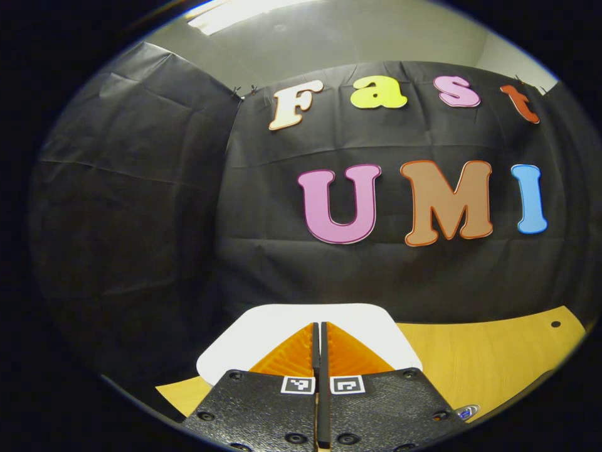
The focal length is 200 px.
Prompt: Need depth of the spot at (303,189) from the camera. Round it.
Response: 29 in.

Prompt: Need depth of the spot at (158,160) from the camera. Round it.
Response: 20 in.

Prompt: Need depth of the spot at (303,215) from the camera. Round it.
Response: 29 in.

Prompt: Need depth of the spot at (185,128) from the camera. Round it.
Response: 23 in.

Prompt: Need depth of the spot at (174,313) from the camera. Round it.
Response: 23 in.

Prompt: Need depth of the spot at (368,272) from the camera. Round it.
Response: 26 in.

